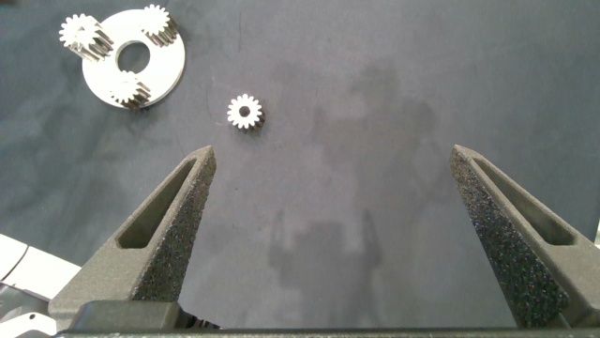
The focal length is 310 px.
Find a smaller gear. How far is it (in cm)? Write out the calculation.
Position in the image: (247, 115)
Endpoints: (239, 96), (250, 130)
Size in the image = √((250 - 239)² + (130 - 96)²) = 36 px
Physical size ≈ 4.5 cm
Depth = focal length × physical size / size in the image = 310 × 4.5 / 36 = 38.8 cm
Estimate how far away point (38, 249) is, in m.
0.39
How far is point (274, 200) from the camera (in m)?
0.38
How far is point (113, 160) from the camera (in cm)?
39.7
